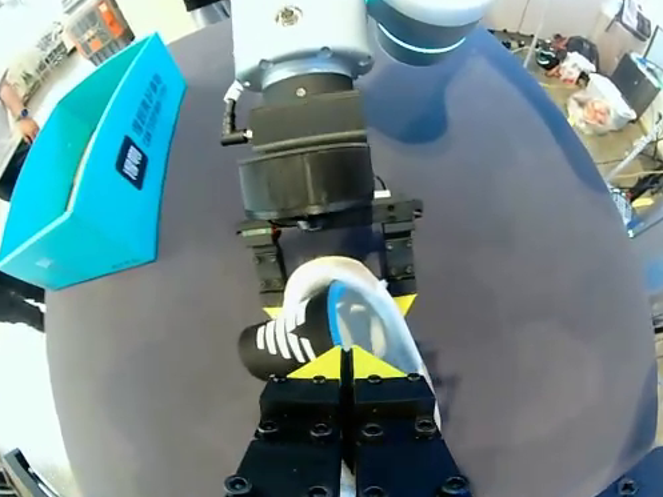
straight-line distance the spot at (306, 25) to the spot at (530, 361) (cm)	33.9
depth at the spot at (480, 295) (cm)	24.9
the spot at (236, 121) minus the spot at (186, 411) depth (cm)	12.3
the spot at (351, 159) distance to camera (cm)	11.8
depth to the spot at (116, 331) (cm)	28.1
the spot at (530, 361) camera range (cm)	21.8
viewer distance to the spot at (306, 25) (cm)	12.2
